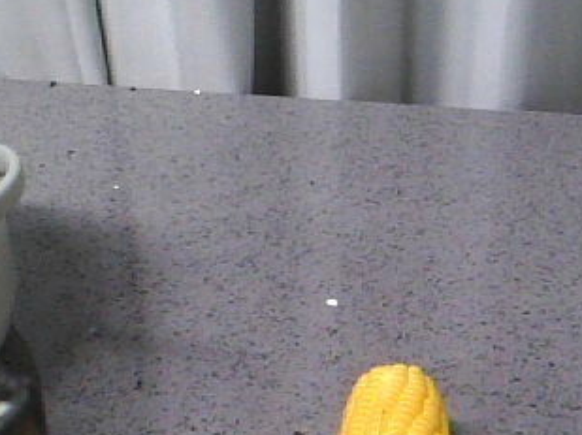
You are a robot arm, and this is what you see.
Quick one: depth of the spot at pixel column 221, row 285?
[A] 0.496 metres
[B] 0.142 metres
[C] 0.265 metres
[A] 0.496 metres
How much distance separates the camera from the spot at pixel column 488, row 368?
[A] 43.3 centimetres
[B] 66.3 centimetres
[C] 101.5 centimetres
[A] 43.3 centimetres
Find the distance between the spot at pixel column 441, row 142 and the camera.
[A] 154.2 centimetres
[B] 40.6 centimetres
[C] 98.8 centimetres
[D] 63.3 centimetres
[D] 63.3 centimetres
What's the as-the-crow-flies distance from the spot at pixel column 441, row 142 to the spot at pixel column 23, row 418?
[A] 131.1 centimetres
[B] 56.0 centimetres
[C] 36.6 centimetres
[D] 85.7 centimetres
[B] 56.0 centimetres
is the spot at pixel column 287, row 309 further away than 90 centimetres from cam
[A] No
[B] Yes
[A] No
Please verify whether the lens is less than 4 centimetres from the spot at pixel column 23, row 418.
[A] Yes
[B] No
[B] No
